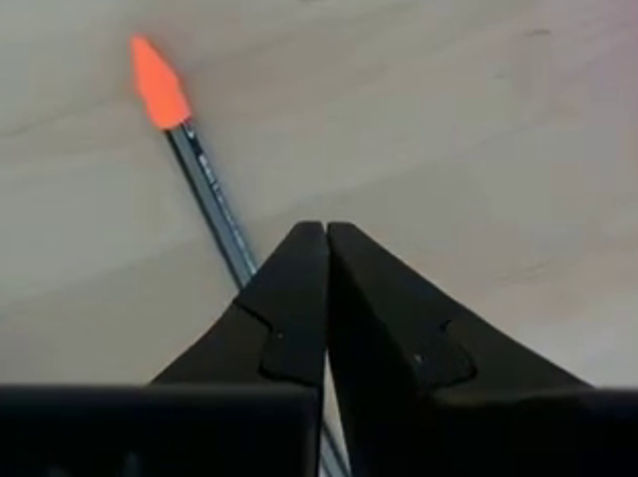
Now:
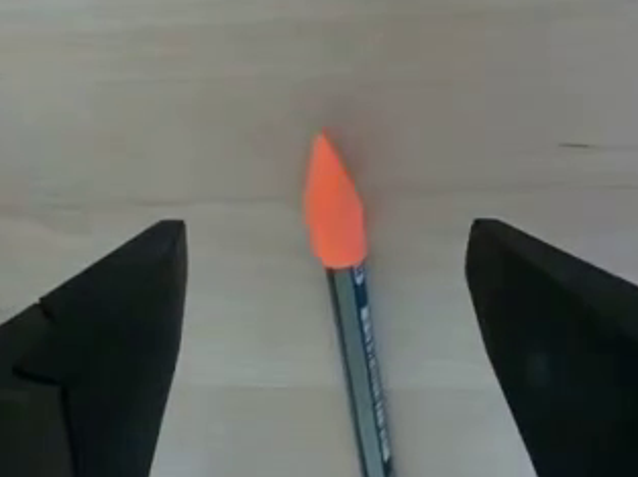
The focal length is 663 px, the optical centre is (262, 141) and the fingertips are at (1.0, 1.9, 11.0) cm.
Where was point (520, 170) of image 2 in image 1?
[278, 23]
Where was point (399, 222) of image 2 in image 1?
[208, 86]
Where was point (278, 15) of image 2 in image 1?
out of view
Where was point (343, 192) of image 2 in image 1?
[162, 72]
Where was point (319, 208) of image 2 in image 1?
[147, 89]
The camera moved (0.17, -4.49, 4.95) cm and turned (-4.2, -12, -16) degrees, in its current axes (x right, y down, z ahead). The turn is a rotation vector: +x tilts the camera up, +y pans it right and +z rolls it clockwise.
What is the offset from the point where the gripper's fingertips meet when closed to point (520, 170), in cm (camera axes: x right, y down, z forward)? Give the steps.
Same point in image 1: (278, 23)
Lens distortion: small
With the camera's turn undone = (278, 23) rotated by (4.2, 12, 16) degrees = (460, -3)
Shift in y = -3 - 170 = -173 px
Pixels from centre = -3 - 141 = -144 px
Depth = (focal length * move down - pixels from centre * move ahead) / shift = (663 * (-4.49) - (-144) * 4.95) / (-173) = (-2976.87 - (-712.8)) / (-173) = -2264.07 / (-173) = 13.1 cm
Right of the camera = (x - centre x) * depth / focal length = (520 - 262) * 13.1 / 663 = 5.1 cm
Down from the camera = (y - centre y) * depth / focal length = (170 - 141) * 13.1 / 663 = 0.6 cm
Offset = (right, down, depth) - fingertips = (5.1, 0.6, 13.1) - (1.0, 1.9, 11.0) = (4.1, -1.3, 2.1) cm
Between the fingers? no
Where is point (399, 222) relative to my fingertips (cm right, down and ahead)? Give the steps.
Same point in image 1: (208, 86)
Lens distortion: small
With the camera's turn undone = (208, 86) rotated by (4.2, 12, 16) degrees = (370, 43)
Shift in y = 43 - 222 = -179 px
Pixels from centre = 43 - 141 = -98 px
Depth = (focal length * move down - pixels from centre * move ahead) / shift = (663 * (-4.49) - (-98) * 4.95) / (-179) = (-2976.87 - (-485.1)) / (-179) = -2491.77 / (-179) = 13.9 cm
Right of the camera = (x - centre x) * depth / focal length = (399 - 262) * 13.9 / 663 = 2.9 cm
Down from the camera = (y - centre y) * depth / focal length = (222 - 141) * 13.9 / 663 = 1.7 cm
Offset = (right, down, depth) - fingertips = (2.9, 1.7, 13.9) - (1.0, 1.9, 11.0) = (1.9, -0.2, 2.9) cm
Between the fingers? no
